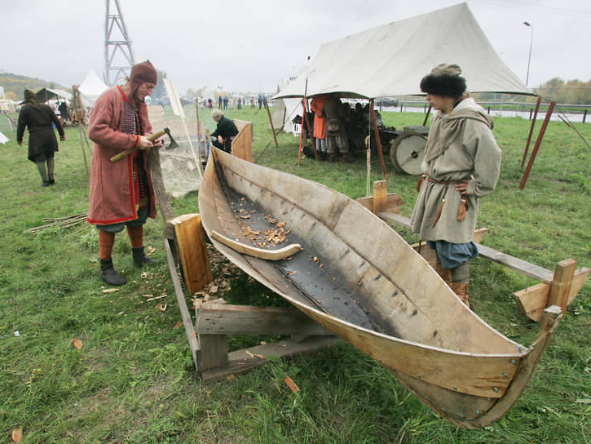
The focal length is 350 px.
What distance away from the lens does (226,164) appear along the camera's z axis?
416 centimetres

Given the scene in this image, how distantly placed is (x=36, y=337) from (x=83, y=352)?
46 centimetres

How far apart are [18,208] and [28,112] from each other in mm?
2008

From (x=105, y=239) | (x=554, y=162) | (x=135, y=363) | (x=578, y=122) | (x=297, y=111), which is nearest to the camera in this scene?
(x=135, y=363)

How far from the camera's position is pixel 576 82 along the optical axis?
28238mm

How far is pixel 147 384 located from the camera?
2090mm

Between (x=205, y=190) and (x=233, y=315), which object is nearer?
(x=233, y=315)

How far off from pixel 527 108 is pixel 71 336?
102ft

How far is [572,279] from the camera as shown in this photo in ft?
7.86

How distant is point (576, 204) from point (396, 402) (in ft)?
16.4

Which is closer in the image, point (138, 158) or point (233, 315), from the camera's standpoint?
point (233, 315)

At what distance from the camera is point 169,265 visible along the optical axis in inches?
119

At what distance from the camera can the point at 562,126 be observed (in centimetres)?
1490

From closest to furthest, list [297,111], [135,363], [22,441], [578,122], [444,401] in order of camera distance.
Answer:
[444,401]
[22,441]
[135,363]
[297,111]
[578,122]

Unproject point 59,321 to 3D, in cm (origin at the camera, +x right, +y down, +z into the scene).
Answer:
(-183, 77, 268)

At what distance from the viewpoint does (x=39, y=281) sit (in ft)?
10.7

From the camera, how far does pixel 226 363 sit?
2.13 m

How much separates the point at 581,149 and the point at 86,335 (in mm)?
11397

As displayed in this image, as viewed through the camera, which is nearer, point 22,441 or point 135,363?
point 22,441

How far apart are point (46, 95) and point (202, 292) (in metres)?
21.8

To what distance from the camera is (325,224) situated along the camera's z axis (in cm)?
268

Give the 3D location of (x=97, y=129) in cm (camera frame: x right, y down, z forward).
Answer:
(-152, -71, 265)

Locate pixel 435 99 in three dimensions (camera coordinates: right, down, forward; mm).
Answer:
(851, -741, 2134)
